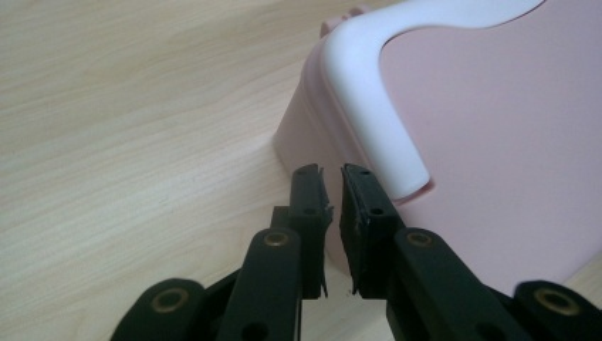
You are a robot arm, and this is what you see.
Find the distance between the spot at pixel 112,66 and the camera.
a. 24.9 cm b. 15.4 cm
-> a.
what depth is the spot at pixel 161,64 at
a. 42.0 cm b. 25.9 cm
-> b.
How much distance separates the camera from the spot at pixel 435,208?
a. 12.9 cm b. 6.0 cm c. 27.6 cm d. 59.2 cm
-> a.
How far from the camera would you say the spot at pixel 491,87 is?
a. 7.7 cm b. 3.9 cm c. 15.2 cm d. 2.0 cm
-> c.
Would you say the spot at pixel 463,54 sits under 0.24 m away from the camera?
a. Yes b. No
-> a.
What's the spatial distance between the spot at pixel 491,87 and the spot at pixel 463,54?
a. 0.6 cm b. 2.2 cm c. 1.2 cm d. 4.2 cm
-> b.
